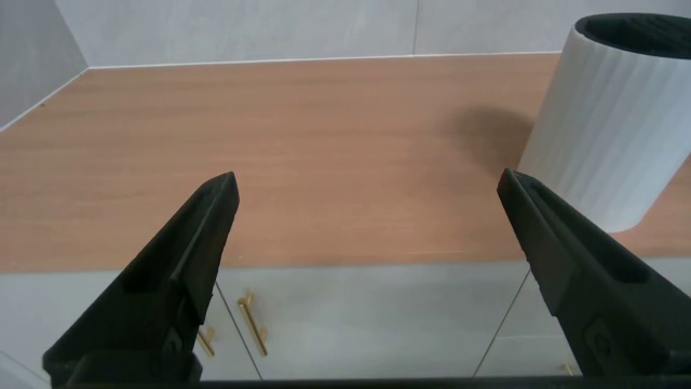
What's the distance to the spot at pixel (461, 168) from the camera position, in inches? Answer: 20.0 in
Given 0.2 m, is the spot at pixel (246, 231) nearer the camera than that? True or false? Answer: false
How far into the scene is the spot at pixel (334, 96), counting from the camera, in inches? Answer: 26.9 in
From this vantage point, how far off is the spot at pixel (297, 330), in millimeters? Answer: 523 mm
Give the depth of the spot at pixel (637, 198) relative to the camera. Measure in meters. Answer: 0.375 m
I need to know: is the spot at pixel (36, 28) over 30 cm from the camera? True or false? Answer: true
